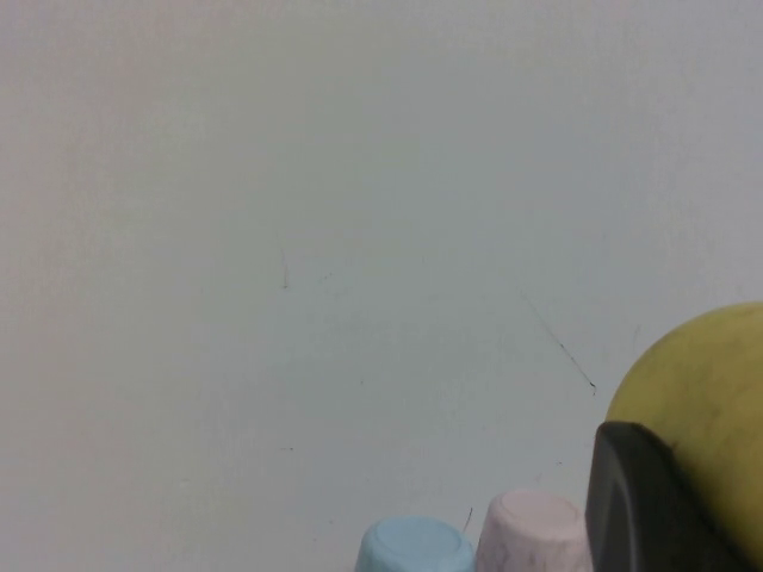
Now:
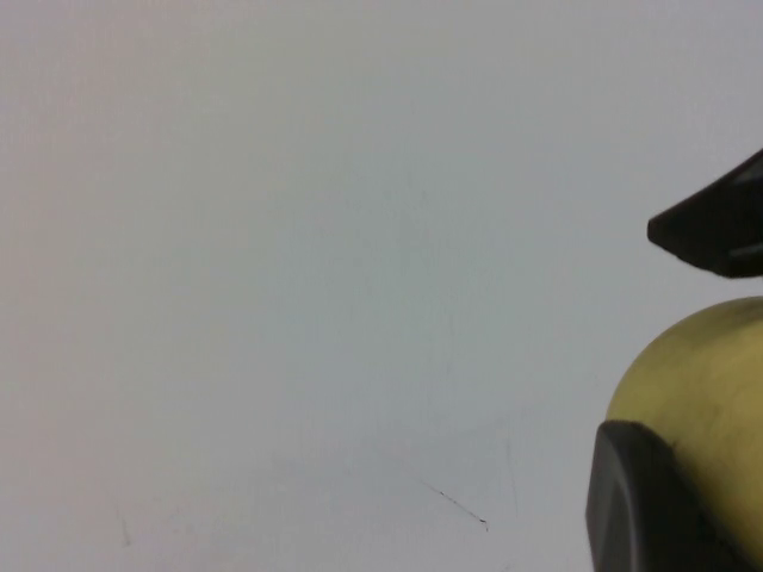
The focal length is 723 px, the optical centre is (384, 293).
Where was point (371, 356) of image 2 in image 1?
[548, 201]
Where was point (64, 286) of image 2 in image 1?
[300, 46]
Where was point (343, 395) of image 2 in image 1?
[512, 230]
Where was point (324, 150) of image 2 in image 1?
out of view
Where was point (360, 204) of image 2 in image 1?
[584, 43]
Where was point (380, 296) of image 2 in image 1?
[575, 144]
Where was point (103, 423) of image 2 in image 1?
[302, 185]
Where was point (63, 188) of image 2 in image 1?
out of view
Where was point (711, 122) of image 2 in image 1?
out of view
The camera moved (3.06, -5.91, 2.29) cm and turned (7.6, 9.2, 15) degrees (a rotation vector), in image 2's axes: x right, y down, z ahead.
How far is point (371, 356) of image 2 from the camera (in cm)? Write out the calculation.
Same point in image 1: (548, 201)
Lens distortion: small
With the camera's turn undone = (548, 201) rotated by (-7.6, -9.2, -15) degrees = (413, 274)
Disparity in y = 274 - 356 = -82 px
Pixels from centre = 274 - 293 = -19 px
Depth = (focal length * move down - pixels from centre * move ahead) / disparity = (723 * (-5.91) - (-19) * 2.29) / (-82) = (-4272.93 - (-43.51)) / (-82) = -4229.42 / (-82) = 51.6 cm
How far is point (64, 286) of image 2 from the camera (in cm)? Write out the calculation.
Same point in image 1: (300, 46)
Lens distortion: small
With the camera's turn undone = (300, 46) rotated by (-7.6, -9.2, -15) degrees = (135, 186)
Disparity in y = 186 - 286 = -100 px
Pixels from centre = 186 - 293 = -107 px
Depth = (focal length * move down - pixels from centre * move ahead) / disparity = (723 * (-5.91) - (-107) * 2.29) / (-100) = (-4272.93 - (-245.03)) / (-100) = -4027.9 / (-100) = 40.3 cm
